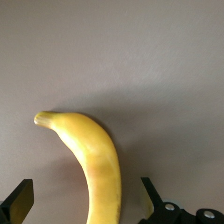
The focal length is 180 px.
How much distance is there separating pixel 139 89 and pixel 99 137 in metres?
0.07

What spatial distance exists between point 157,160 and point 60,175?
0.366ft

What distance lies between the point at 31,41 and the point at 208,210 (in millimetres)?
216

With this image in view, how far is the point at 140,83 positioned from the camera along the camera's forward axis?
0.629 feet

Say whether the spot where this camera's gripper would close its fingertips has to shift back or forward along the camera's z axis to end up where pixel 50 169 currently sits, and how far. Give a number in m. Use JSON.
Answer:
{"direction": "forward", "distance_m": 0.046}

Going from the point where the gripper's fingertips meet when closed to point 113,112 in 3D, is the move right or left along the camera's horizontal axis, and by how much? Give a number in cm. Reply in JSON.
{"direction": "right", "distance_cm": 2.4}

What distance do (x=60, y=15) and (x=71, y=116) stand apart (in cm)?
10.9

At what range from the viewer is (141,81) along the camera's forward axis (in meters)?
0.19

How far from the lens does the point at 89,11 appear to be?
0.619ft

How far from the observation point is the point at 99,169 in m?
0.17

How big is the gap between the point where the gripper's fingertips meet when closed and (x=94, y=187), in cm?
1.7

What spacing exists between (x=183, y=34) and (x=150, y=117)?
0.09 metres

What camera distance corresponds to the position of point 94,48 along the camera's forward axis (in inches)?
7.56

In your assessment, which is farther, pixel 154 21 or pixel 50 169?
pixel 50 169

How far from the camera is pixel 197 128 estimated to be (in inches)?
7.52

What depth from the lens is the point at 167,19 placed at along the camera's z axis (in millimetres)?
184

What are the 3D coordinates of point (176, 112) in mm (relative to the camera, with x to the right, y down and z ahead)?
(66, 0, 191)

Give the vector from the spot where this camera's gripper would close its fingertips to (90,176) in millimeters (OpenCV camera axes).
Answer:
(1, 0, 14)

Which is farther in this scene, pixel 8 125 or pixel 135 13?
pixel 8 125

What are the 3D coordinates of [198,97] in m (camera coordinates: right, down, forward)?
(0.087, -0.015, 0.189)

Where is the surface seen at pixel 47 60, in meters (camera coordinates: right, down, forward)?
(-0.072, -0.057, 0.197)

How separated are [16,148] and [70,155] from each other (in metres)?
0.07

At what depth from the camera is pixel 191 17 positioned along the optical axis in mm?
183

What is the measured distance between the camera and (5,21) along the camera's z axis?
0.20 m
